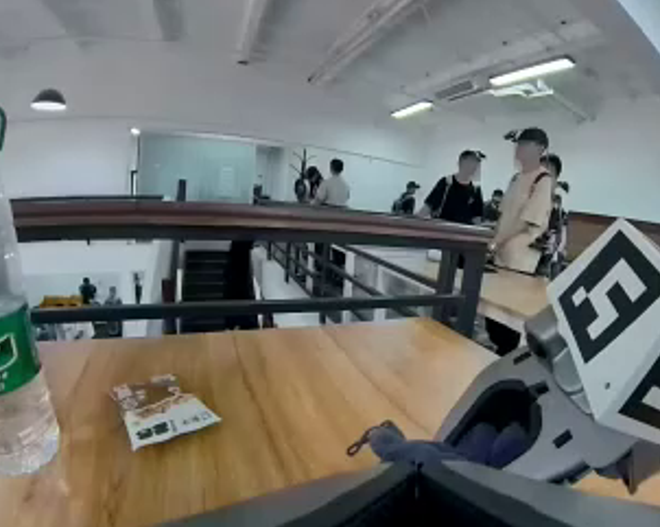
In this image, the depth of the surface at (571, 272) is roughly 14.7 centimeters.
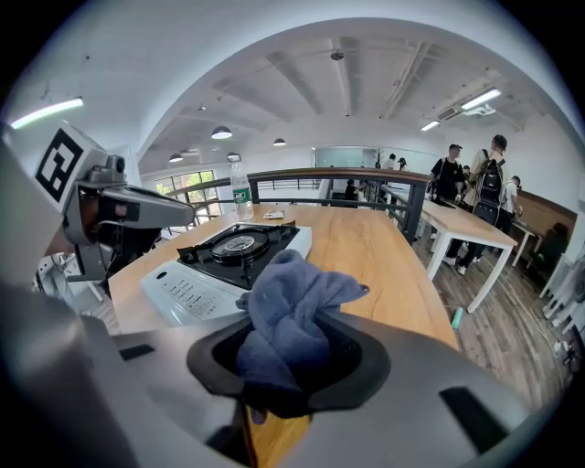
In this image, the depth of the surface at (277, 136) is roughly 496.6 centimeters.
